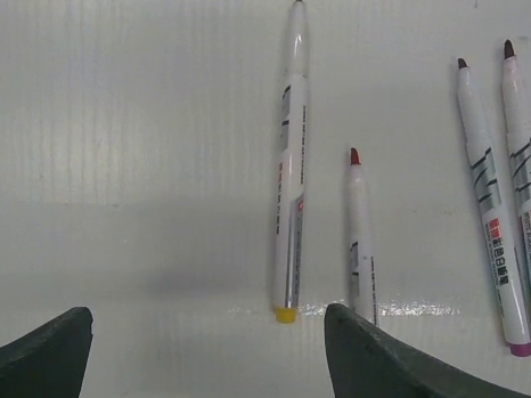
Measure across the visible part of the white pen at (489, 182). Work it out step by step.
Physical span ~ 12.9 cm
Edge pixels: (465, 62), (525, 356)
Span in pixels = sqrt((525 - 465)**2 + (356 - 62)**2) = 300 px
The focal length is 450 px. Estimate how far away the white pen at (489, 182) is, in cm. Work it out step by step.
Distance = focal length * physical span / span in pixels = 450 * 12.9 / 300 = 19.4 cm
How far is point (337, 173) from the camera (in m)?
0.18
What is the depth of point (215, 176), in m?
0.18
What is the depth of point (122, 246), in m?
0.19
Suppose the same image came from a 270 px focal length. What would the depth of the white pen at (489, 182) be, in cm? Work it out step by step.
Distance = focal length * physical span / span in pixels = 270 * 12.9 / 300 = 11.6 cm
